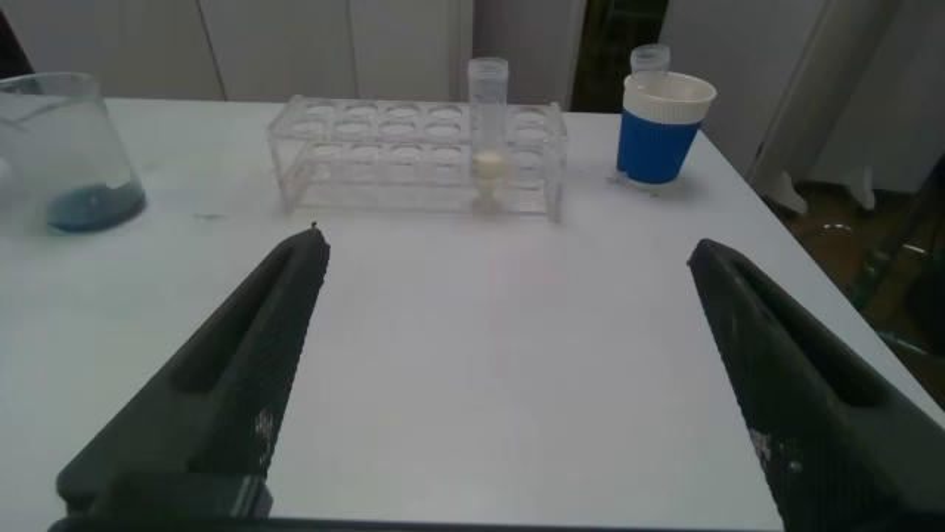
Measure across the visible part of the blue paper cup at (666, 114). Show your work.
Physical size ~ 10.1 cm
Opposite edges: (660, 185), (671, 72)
Size in the image = sqrt((671 - 660)**2 + (185 - 72)**2) = 114 px
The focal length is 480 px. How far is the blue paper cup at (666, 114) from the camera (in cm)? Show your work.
Distance from the camera = focal length * physical size / size in the image = 480 * 10.1 / 114 = 42.5 cm
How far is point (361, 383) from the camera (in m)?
0.28
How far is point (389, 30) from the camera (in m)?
1.15
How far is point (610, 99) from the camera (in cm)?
248.6
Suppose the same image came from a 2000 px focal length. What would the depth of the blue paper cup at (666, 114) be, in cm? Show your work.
Distance from the camera = focal length * physical size / size in the image = 2000 * 10.1 / 114 = 177.2 cm
